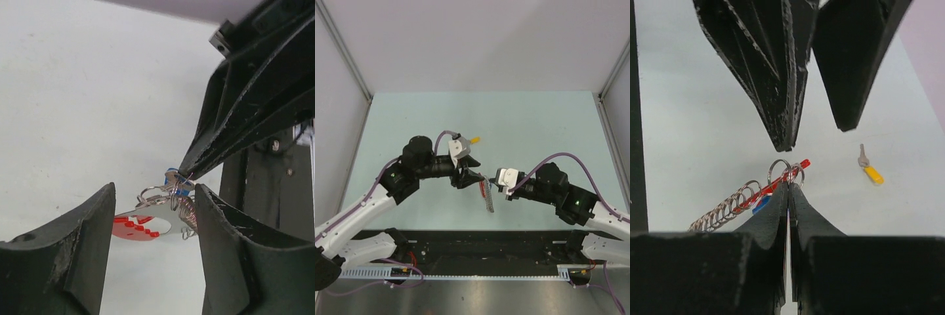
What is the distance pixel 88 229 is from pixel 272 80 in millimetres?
111

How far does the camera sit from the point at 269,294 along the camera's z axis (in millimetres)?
59

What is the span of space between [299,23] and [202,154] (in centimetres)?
8.4

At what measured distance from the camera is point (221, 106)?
0.538 feet

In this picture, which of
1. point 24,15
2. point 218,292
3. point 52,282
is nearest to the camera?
point 52,282

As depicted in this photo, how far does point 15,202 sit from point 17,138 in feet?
0.388

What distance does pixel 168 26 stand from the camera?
24.49 inches

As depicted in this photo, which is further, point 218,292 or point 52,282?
point 218,292

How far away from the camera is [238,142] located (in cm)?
15.3

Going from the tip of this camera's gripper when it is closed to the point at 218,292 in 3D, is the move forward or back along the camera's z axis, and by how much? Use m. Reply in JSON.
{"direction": "back", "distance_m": 0.055}

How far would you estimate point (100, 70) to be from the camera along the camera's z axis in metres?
0.539

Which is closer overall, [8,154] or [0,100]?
[8,154]

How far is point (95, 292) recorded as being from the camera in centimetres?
10.2

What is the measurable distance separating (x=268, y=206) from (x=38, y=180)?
0.385m

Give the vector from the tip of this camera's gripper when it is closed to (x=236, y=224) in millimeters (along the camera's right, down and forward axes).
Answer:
(29, 4, -60)

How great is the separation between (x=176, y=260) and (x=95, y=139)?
245 millimetres

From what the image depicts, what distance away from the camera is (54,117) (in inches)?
18.72

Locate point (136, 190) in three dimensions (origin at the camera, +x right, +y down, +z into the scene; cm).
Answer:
(-3.5, 5.5, 42.4)

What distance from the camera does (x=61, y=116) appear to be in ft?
1.569

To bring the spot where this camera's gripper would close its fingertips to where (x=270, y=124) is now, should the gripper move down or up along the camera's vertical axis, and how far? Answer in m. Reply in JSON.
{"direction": "up", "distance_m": 0.037}

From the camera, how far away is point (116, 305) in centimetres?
34.6

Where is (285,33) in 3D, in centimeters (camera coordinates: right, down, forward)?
(6.4, -6.2, 12.7)

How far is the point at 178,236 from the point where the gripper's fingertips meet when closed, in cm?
27.0

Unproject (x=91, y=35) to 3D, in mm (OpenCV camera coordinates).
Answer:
(-151, -278, 584)

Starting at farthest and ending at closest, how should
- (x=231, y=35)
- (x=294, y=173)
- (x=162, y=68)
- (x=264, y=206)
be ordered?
(x=162, y=68) → (x=294, y=173) → (x=264, y=206) → (x=231, y=35)

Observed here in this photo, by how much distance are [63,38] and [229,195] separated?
49.0 centimetres

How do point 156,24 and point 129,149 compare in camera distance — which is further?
point 156,24
